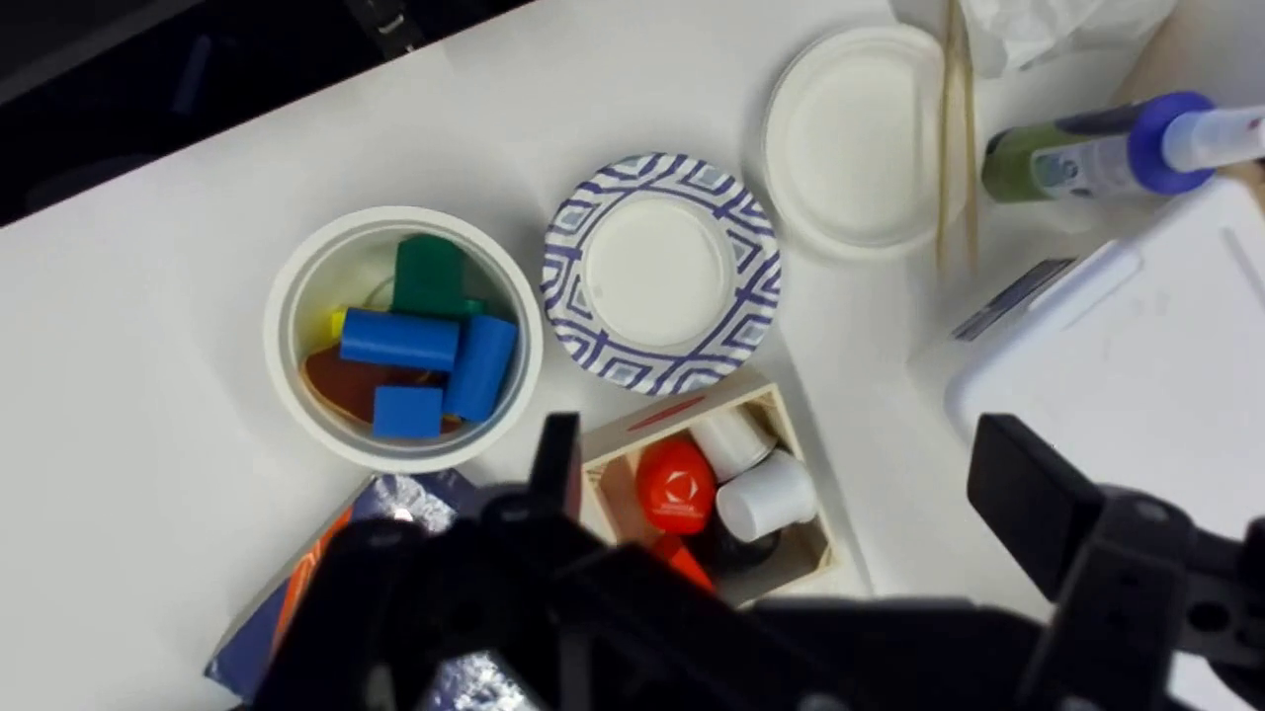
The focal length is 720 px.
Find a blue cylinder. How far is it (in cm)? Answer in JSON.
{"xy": [400, 340], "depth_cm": 40.9}
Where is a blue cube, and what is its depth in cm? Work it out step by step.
Pixel: (407, 411)
Edge pixels: (374, 412), (442, 413)
Size in pixels = √((442 - 374)² + (413 - 412)²) = 68 px
Physical size ≈ 3.8 cm
Depth = focal length · physical size / size in pixels = 720 · 3.8 / 68 = 40.2 cm
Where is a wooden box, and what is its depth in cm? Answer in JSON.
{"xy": [618, 439], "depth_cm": 46.1}
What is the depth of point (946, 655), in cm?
8.7
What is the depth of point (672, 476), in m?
0.474
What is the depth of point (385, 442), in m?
0.428
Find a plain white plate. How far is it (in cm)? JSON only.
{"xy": [855, 139], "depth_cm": 48.6}
